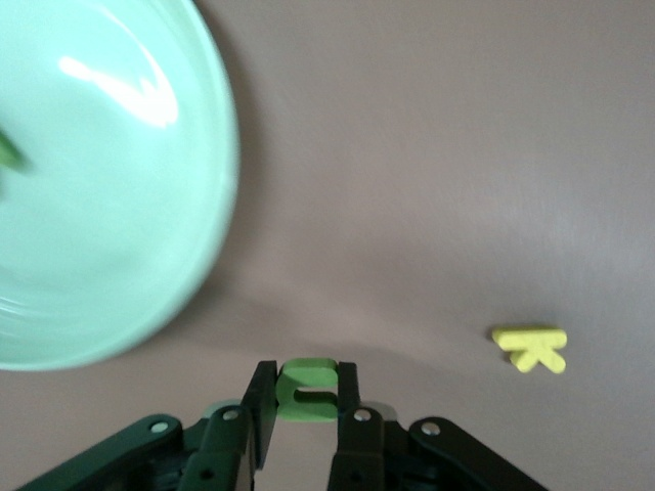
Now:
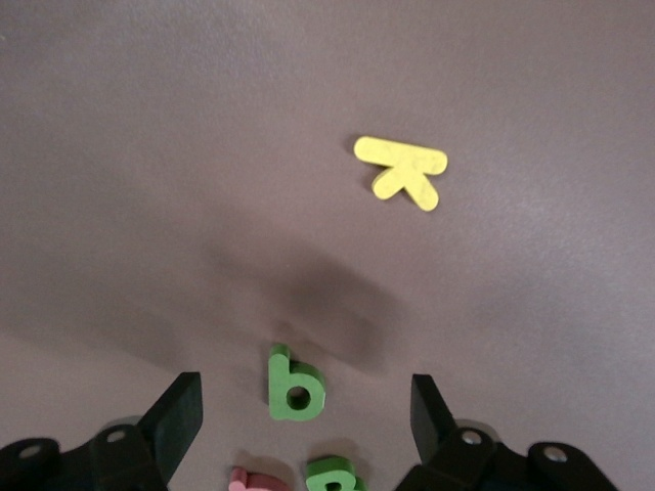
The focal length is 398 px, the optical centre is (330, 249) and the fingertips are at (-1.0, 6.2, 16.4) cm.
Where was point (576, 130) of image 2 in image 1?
out of view
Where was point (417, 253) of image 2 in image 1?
[555, 402]
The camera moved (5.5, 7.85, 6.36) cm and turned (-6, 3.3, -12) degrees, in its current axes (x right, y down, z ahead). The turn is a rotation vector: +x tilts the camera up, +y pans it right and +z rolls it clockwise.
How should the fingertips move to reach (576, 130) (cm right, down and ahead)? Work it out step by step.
In image 1: out of view, so can't triangulate
Depth by eye ≈ 14.7 cm
Right of the camera ≈ 9.2 cm
Down from the camera ≈ -4.5 cm
From the fingertips = (right, down, depth) − fingertips = (9.2, -4.5, 14.7) − (-1.0, 6.2, 16.4) = (10.2, -10.7, -1.7) cm
Is that point where the fingertips would close? no
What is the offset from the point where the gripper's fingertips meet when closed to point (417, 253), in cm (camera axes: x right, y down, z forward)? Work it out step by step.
In image 1: (555, 402)
Lens distortion: small
Corrected for the turn = (555, 402) rotated by (6, -3.3, 12) degrees = (488, 390)
Shift in y = 390 − 253 = 137 px
Pixels from centre = 390 − 249 = 141 px
Depth = (focal length × move down − pixels from centre × move ahead) / shift = (398 × 7.85 − 141 × 6.36) / 137 = (3124.3 − 896.76) / 137 = 2227.54 / 137 = 16.3 cm
Right of the camera = (x − centre x) × depth / focal length = (417 − 330) × 16.3 / 398 = 3.6 cm
Down from the camera = (y − centre y) × depth / focal length = (253 − 249) × 16.3 / 398 = 0.2 cm
From the fingertips = (right, down, depth) − fingertips = (3.6, 0.2, 16.3) − (-1.0, 6.2, 16.4) = (4.6, -6.0, -0.1) cm
Is that point where the fingertips would close? no
